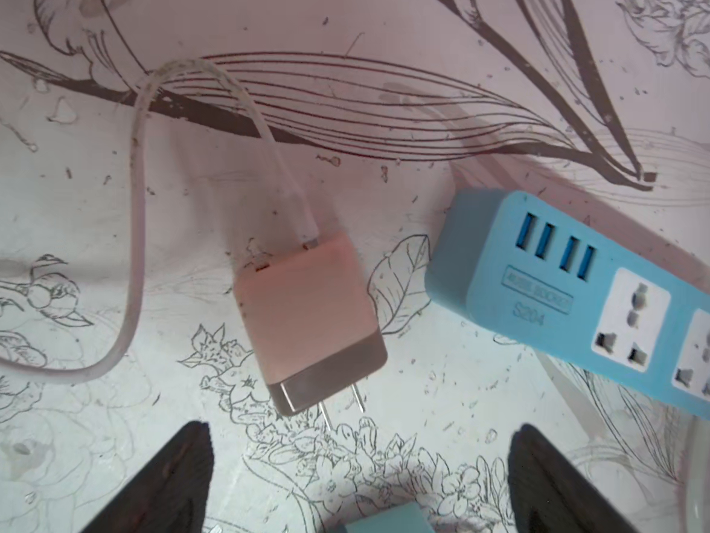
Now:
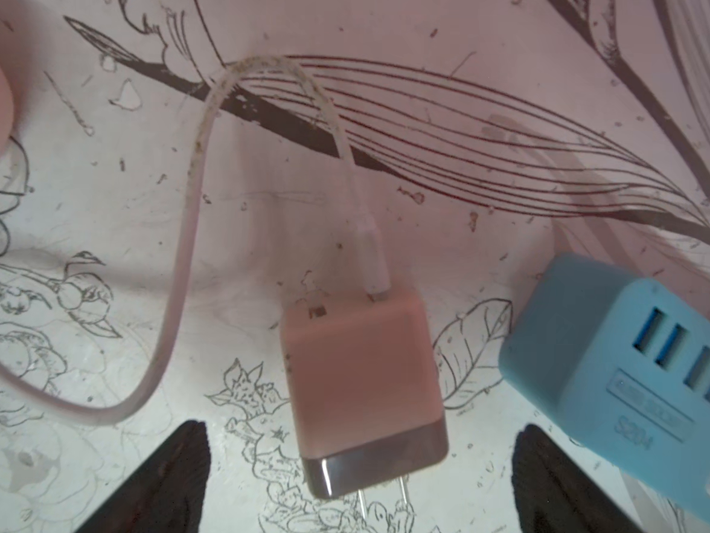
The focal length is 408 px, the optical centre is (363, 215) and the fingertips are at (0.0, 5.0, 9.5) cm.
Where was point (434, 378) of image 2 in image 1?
[371, 306]
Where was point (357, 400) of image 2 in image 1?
[306, 328]
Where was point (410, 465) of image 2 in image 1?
[359, 372]
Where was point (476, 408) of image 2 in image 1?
[412, 329]
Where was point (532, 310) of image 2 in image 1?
[443, 238]
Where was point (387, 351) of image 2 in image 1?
[323, 284]
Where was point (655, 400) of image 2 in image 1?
[540, 285]
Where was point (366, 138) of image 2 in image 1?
[281, 118]
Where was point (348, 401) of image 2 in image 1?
[298, 331]
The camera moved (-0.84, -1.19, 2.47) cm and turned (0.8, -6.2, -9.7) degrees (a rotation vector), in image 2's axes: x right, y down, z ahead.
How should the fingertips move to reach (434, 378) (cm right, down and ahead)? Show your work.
Same point in image 1: (371, 306)
Lens distortion: small
With the camera's turn undone = (371, 306) rotated by (-0.8, 6.2, 9.7) degrees = (399, 316)
Parallax in y = 316 - 378 = -62 px
Pixels from centre = 316 - 215 = 101 px
Depth = (focal length · move down - pixels from centre · move ahead) / parallax = (408 · (-1.19) - 101 · 2.47) / (-62) = (-485.52 - 249.47) / (-62) = -734.99 / (-62) = 11.9 cm
Right of the camera ≈ 2.1 cm
Down from the camera ≈ 4.5 cm
Offset = (right, down, depth) - fingertips = (2.1, 4.5, 11.9) - (0.0, 5.0, 9.5) = (2.1, -0.5, 2.4) cm
Between the fingers? no
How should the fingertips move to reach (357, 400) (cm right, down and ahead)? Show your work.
Same point in image 1: (306, 328)
Lens distortion: small
With the camera's turn undone = (306, 328) rotated by (-0.8, 6.2, 9.7) degrees = (332, 325)
Parallax in y = 325 - 400 = -75 px
Pixels from centre = 325 - 215 = 110 px
Depth = (focal length · move down - pixels from centre · move ahead) / parallax = (408 · (-1.19) - 110 · 2.47) / (-75) = (-485.52 - 271.7) / (-75) = -757.22 / (-75) = 10.1 cm
Right of the camera ≈ -0.1 cm
Down from the camera ≈ 4.3 cm
Offset = (right, down, depth) - fingertips = (-0.1, 4.3, 10.1) - (0.0, 5.0, 9.5) = (-0.1, -0.7, 0.6) cm
Between the fingers? maybe
